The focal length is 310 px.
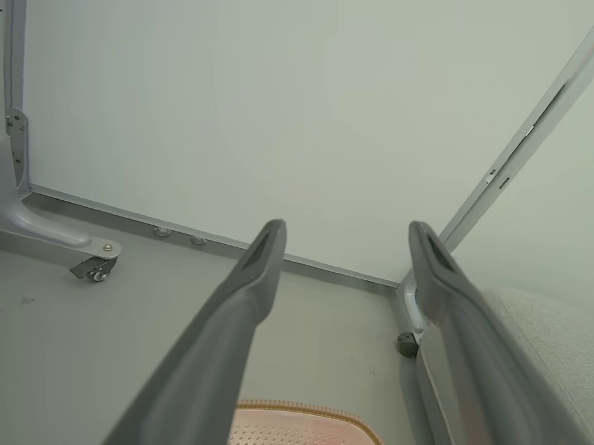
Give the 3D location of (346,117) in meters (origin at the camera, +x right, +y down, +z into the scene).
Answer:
(0.103, -0.216, 0.615)

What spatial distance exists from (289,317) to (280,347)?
0.09m

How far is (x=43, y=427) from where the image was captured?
0.45 meters

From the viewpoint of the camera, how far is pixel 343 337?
758 millimetres

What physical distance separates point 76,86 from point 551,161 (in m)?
1.03

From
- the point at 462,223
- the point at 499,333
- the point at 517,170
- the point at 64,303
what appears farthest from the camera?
the point at 462,223

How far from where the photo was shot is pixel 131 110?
0.60 meters

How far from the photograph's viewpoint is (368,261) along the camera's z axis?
83.8cm

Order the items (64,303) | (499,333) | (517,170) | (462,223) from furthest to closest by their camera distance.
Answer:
(462,223) → (517,170) → (64,303) → (499,333)

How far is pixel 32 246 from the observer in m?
0.66

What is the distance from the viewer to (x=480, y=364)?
0.06m

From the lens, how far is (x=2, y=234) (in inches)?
25.87

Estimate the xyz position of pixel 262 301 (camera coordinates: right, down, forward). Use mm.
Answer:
(-9, 21, 85)

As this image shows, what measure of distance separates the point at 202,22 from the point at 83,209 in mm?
533

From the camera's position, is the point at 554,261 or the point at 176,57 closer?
the point at 176,57

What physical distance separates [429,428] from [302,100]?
0.74m

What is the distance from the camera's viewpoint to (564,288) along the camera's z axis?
94.5cm

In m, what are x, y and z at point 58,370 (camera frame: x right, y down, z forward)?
(-0.369, 0.230, 0.516)

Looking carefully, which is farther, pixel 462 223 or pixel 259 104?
pixel 462 223

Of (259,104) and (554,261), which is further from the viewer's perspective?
(554,261)

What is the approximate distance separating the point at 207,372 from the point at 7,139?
0.65 meters

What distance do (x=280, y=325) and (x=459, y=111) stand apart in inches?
24.45

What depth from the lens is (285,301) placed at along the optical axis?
78.5 centimetres
